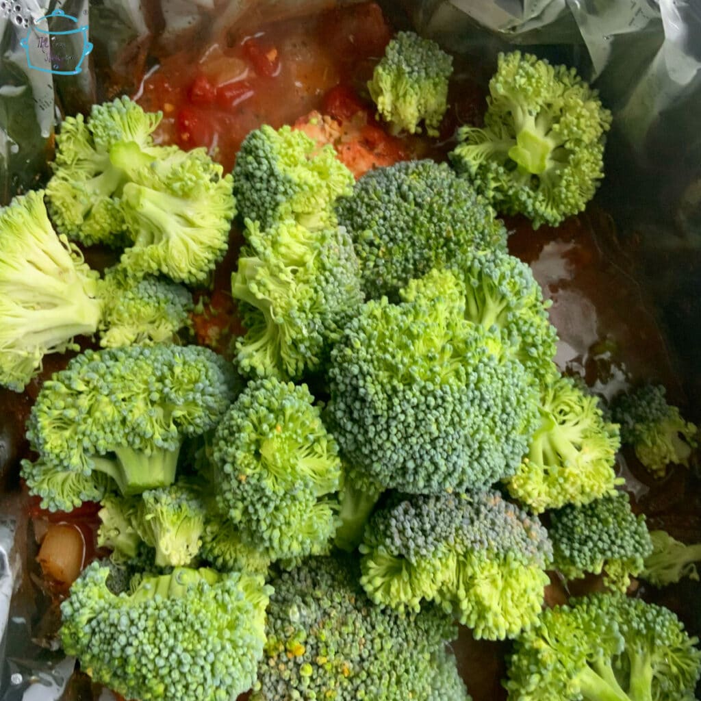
width check, the broccoli crown at <428, 393> vs 30 mm: is it wider
Reply YES or NO. Answer: YES
width of the broccoli floret buds at <412, 83>? Reply in plain English. Answer: I'd put it at 24 mm.
what depth is the broccoli floret buds at <412, 83> at
Reply in plain English. Answer: It's 317 mm away.
Distance of the broccoli floret buds at <412, 83> relative to the broccoli crown at <428, 393>? Reply in plain English. Answer: Just about 104 mm.
Tell me how far into the scene the broccoli crown at <428, 393> sits, measured from the camera. Reply in plain English. Answer: The camera is 268 mm from the broccoli crown at <428, 393>.
